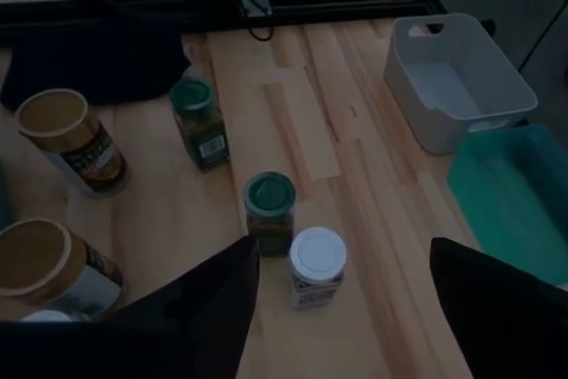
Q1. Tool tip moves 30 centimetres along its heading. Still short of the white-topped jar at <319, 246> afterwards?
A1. no

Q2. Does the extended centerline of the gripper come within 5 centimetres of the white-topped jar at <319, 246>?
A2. no

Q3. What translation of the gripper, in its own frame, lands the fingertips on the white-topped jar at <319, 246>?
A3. left: 0.9 centimetres, down: 8.2 centimetres and forward: 14.5 centimetres

